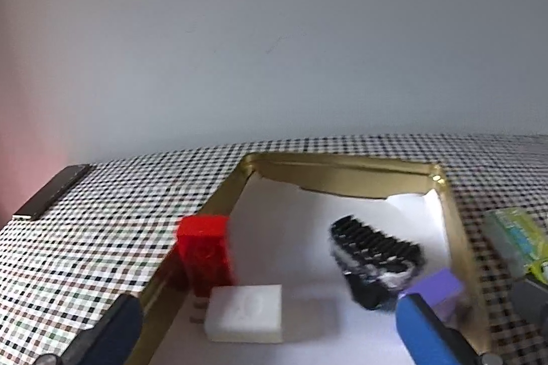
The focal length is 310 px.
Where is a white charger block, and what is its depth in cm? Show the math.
Pixel: (244, 314)
Edge pixels: (205, 315), (282, 313)
Span in pixels = sqrt((282 - 205)^2 + (315 - 313)^2) = 77 px
True span ≈ 4.7 cm
Depth = focal length * true span / span in pixels = 310 * 4.7 / 77 = 18.9 cm
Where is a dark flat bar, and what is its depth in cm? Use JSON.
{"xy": [52, 192], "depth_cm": 40.1}
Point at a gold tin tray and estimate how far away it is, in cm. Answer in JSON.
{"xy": [453, 219], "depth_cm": 19.9}
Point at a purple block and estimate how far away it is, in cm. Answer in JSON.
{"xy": [435, 291], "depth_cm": 14.8}
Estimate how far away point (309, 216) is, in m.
0.280
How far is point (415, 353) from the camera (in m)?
0.087
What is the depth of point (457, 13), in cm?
32.3
